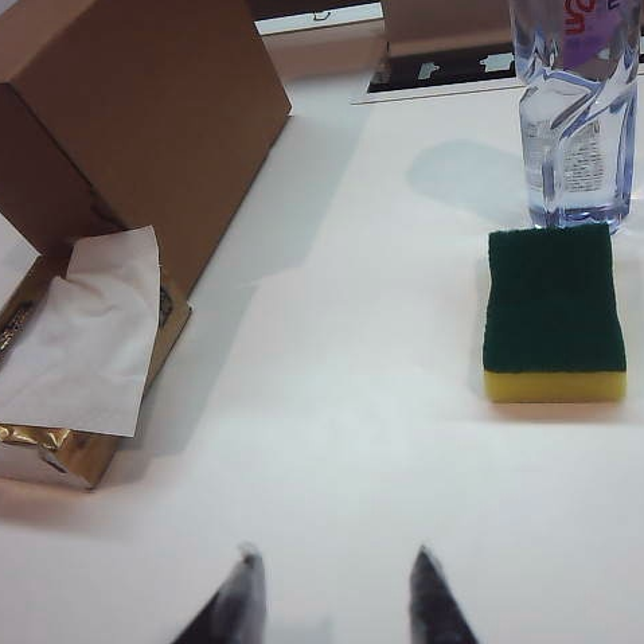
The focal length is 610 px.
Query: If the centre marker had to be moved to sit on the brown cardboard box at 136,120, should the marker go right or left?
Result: left
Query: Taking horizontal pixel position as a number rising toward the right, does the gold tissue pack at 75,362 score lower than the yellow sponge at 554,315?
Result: yes
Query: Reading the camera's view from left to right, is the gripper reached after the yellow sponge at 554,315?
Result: no
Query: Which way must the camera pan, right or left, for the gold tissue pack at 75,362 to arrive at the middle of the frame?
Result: left
